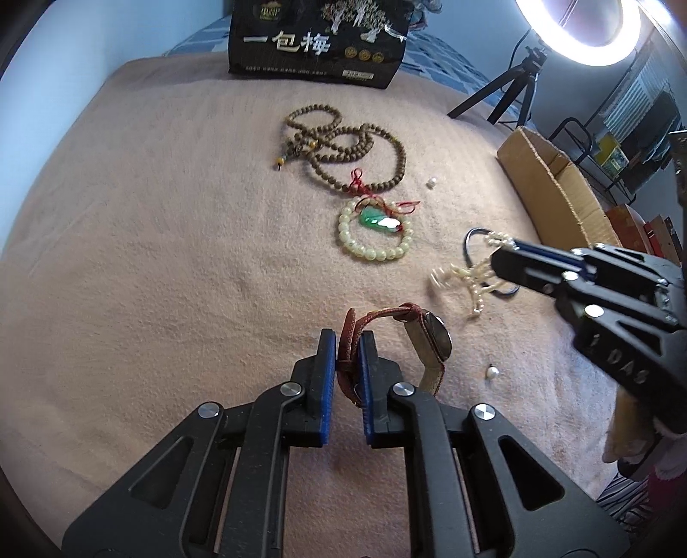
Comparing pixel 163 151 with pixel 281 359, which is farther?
pixel 163 151

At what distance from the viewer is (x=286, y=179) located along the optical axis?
196mm

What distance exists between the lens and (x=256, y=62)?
244 millimetres

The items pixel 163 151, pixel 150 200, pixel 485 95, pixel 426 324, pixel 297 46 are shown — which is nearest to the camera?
pixel 426 324

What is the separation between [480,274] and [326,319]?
118mm

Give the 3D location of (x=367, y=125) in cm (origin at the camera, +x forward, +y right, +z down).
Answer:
(24.6, 2.4, -15.2)

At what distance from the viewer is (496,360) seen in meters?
0.169

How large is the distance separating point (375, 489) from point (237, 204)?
209mm

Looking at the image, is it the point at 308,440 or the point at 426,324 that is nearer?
the point at 308,440

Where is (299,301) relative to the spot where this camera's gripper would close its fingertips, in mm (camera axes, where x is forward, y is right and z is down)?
(26, -27, -17)

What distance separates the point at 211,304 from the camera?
142 mm

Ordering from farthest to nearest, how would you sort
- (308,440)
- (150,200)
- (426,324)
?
(150,200), (426,324), (308,440)

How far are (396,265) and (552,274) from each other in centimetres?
10.8

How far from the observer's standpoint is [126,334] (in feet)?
0.385

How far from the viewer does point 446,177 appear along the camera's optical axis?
249 mm

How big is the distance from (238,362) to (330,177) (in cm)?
14.9

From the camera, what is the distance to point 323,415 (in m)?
0.071

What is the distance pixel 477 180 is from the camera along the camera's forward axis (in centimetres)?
26.6

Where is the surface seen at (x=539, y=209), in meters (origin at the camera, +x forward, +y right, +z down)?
(0.246, 0.231, -0.074)

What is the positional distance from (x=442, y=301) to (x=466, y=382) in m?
0.061

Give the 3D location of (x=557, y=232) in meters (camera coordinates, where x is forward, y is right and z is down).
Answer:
(0.220, 0.235, -0.042)

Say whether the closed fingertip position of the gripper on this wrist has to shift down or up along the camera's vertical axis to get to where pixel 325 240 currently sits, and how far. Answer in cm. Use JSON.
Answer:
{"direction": "up", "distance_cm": 5.6}

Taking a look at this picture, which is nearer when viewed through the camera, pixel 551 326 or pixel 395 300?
pixel 395 300

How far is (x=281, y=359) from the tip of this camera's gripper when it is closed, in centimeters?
3.9

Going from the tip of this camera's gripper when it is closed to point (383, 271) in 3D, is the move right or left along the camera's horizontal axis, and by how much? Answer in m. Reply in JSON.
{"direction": "right", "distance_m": 0.027}

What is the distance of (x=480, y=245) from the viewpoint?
0.217 m

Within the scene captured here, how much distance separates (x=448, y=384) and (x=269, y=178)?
199mm
